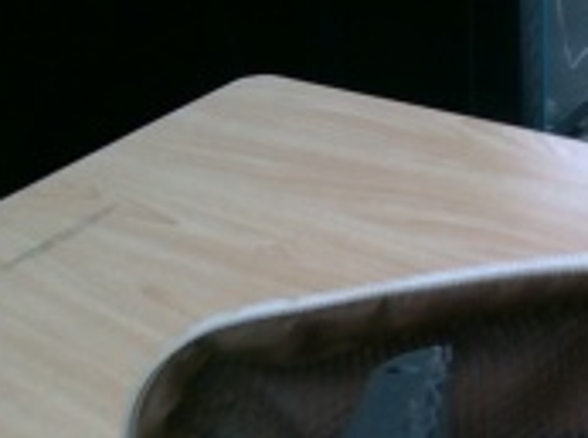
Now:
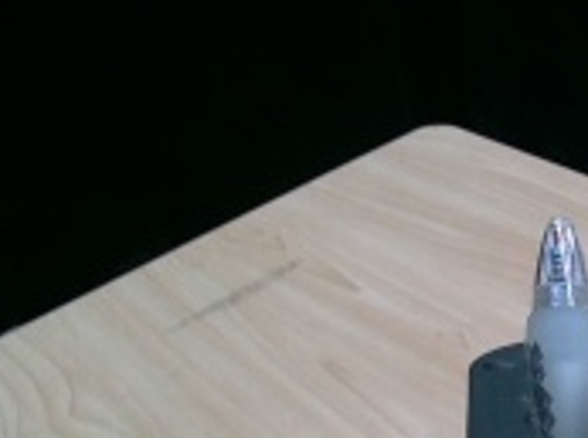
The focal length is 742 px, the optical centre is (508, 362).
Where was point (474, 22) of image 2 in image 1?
[307, 5]
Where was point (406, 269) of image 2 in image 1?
[224, 200]
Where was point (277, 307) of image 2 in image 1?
[91, 248]
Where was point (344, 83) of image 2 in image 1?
[178, 74]
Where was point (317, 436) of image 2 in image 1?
[138, 351]
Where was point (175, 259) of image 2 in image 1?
out of view
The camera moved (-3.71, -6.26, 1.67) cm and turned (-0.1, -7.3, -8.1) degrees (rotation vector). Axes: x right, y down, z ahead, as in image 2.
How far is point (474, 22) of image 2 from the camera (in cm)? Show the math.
Match in image 1: (307, 5)
Lens distortion: small
With the camera's turn undone = (307, 5) rotated by (0.1, 7.3, 8.1) degrees = (456, -7)
Shift in y = -7 - 22 = -29 px
Pixels from centre = -7 - 362 = -369 px
Depth = (focal length * move down - pixels from centre * move ahead) / shift = (742 * (-6.26) - (-369) * 1.67) / (-29) = (-4644.92 - (-616.23)) / (-29) = -4028.69 / (-29) = 138.9 cm
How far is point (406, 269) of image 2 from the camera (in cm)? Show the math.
Match in image 1: (224, 200)
Lens distortion: small
With the camera's turn undone = (224, 200) rotated by (0.1, 7.3, 8.1) degrees = (352, 174)
Shift in y = 174 - 269 = -95 px
Pixels from centre = 174 - 362 = -188 px
Depth = (focal length * move down - pixels from centre * move ahead) / shift = (742 * (-6.26) - (-188) * 1.67) / (-95) = (-4644.92 - (-313.96)) / (-95) = -4330.96 / (-95) = 45.6 cm
